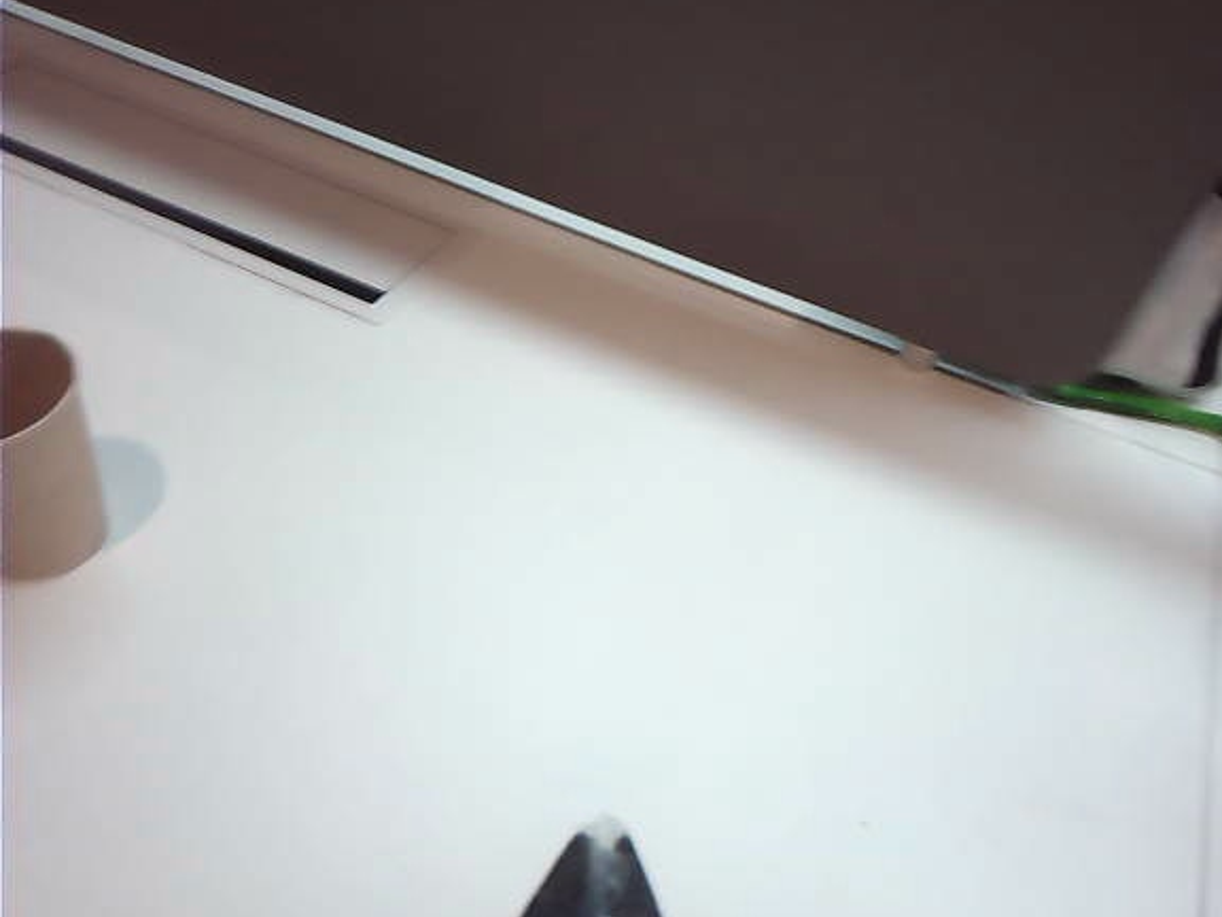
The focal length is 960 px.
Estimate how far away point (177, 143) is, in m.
0.685
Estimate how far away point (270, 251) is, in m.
0.621
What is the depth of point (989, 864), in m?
0.410
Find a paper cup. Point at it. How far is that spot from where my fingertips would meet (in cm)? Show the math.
Where the fingertips would meet: pixel (600, 837), depth ≈ 9.6 cm
Paper cup: pixel (54, 527), depth ≈ 41.6 cm
Ahead = object depth - fingertip depth = 41.6 - 9.6 = 32.0 cm
Right of the fingertips ≈ -26.4 cm
Down from the fingertips ≈ -0.9 cm
Distance = √(ahead² + right² + down²) = √(32.0² + (-26.4)² + (-0.9)²) = 41.5 cm
